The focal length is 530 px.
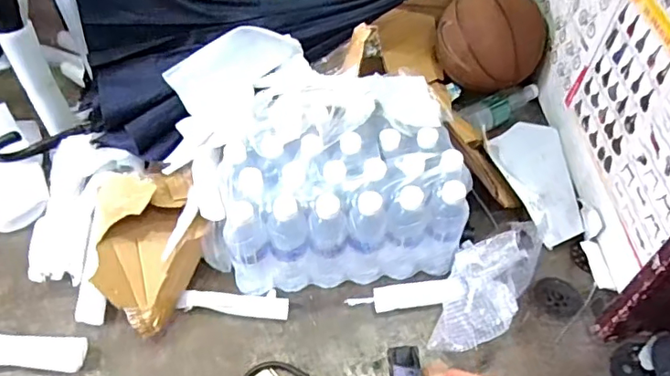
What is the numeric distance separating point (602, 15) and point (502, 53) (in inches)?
8.44

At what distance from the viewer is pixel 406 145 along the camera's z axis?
33.92 inches

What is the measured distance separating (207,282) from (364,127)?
378mm

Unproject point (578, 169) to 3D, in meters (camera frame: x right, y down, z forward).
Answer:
(0.474, -0.036, 1.032)

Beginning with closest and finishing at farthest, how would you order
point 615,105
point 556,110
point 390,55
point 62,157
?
point 615,105, point 62,157, point 556,110, point 390,55

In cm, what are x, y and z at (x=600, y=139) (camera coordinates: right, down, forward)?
(47.5, -8.8, 94.8)

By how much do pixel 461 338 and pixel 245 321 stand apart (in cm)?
34.5

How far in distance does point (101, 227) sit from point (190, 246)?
0.166 m

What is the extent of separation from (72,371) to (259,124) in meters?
0.469

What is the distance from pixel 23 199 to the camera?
3.237ft

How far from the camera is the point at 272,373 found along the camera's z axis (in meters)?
0.816

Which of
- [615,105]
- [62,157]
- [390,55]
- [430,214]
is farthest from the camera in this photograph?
[390,55]

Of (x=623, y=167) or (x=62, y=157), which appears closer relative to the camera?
(x=623, y=167)

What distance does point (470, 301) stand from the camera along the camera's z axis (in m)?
0.791

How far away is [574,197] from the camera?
3.295ft

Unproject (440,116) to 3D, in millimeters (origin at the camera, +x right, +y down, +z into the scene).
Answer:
(171, -117, 865)

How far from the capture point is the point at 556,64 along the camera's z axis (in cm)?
111.7

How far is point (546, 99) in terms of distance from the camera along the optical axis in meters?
1.177

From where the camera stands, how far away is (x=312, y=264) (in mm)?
904

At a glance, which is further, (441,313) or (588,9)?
(588,9)

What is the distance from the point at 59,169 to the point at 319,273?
52.2 cm

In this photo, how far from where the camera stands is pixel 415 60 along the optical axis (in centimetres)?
124.6

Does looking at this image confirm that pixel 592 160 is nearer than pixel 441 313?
No
